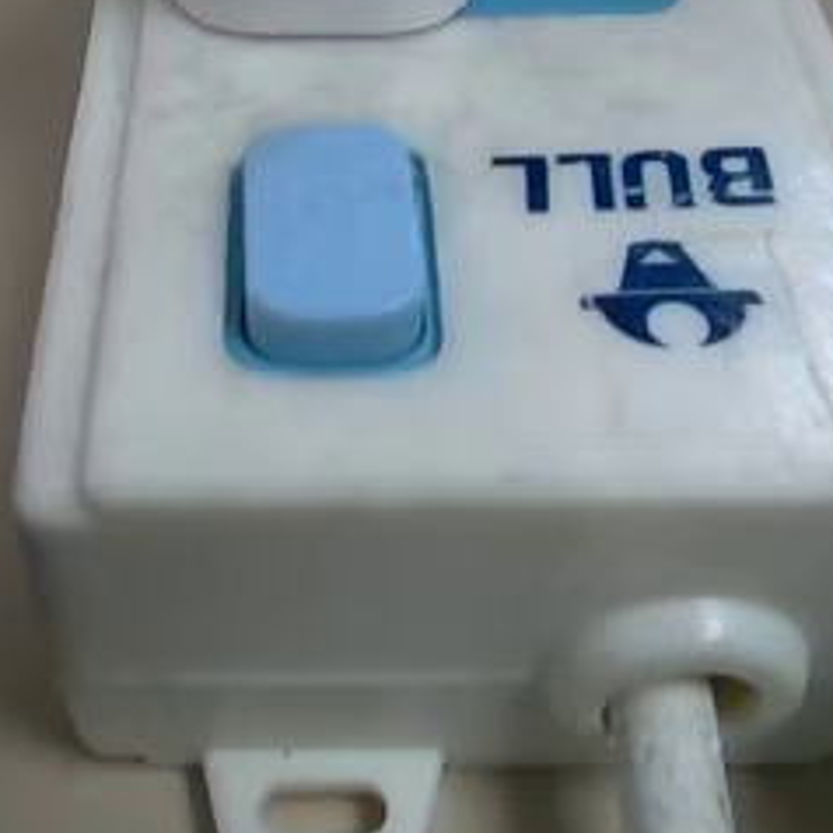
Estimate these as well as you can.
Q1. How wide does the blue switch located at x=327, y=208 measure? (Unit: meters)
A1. Approximately 0.011 meters.

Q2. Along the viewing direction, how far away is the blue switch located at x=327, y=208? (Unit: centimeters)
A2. Approximately 8.3 centimeters.

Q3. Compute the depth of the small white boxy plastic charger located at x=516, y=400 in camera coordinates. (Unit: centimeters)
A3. Approximately 7.7 centimeters.

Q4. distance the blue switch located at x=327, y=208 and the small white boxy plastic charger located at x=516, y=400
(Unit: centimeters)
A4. Approximately 1.6 centimeters.

